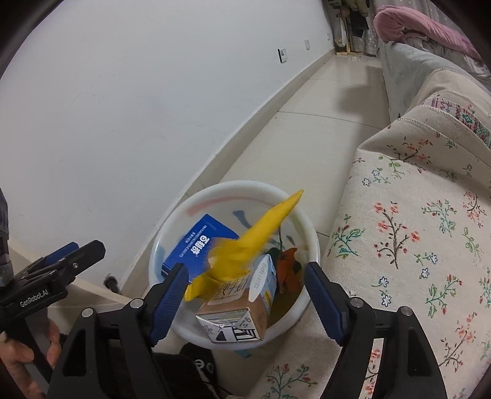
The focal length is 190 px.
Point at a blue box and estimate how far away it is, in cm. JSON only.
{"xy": [199, 242], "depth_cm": 21.7}
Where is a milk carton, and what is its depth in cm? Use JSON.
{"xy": [239, 316], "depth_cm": 12.4}
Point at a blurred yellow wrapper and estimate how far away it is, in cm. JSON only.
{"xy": [264, 233], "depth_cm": 16.5}
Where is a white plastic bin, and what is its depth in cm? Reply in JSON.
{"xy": [172, 221], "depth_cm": 22.5}
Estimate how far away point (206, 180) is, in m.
0.646
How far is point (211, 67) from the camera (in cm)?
48.5
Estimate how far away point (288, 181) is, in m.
0.606
